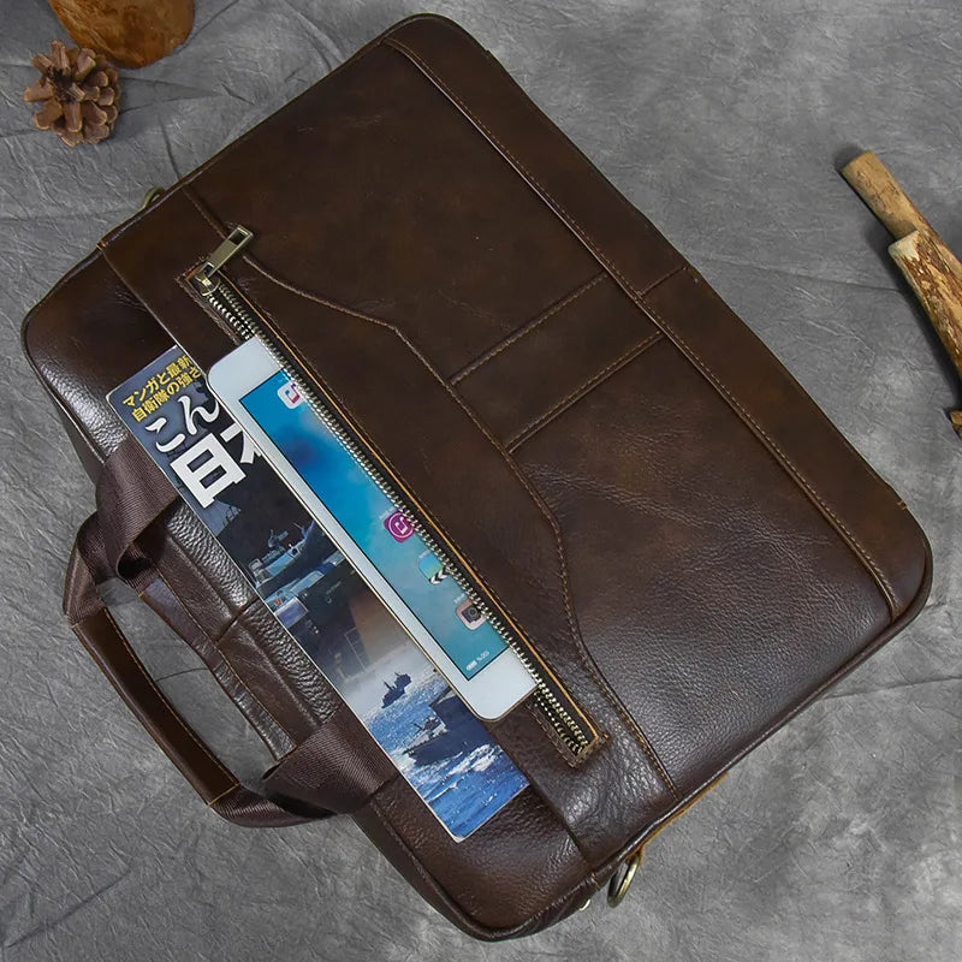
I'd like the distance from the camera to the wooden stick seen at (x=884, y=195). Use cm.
about 73.0 cm
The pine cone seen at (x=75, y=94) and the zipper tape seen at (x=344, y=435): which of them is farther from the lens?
the pine cone
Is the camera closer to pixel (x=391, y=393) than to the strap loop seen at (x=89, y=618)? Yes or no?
yes
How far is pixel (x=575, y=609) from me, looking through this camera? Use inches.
about 22.2 in
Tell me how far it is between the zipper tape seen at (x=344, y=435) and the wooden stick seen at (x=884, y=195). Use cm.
about 33.5 cm
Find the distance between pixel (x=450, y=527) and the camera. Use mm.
about 564 mm
